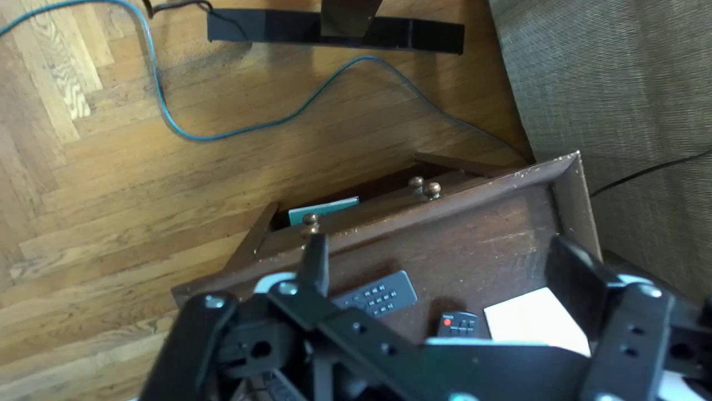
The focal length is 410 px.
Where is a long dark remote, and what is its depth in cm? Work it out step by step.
Pixel: (458, 322)
Edge pixels: (439, 323), (477, 324)
Apparent size = √((477 - 439)² + (324 - 323)²) = 38 px
Real size ≈ 4.7 cm
Distance = focal length × real size / apparent size = 410 × 4.7 / 38 = 50.7 cm
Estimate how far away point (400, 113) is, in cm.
113.6
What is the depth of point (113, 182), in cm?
110.0
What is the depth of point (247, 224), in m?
1.151
